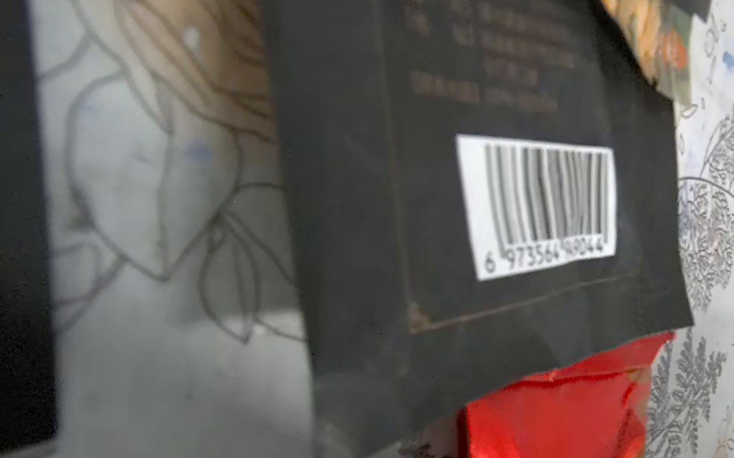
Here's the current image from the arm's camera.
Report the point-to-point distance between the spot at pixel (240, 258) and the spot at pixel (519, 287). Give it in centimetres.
3.8 cm
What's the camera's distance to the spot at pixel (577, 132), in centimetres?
8.5 cm
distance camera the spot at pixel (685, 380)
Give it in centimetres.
15.4 cm
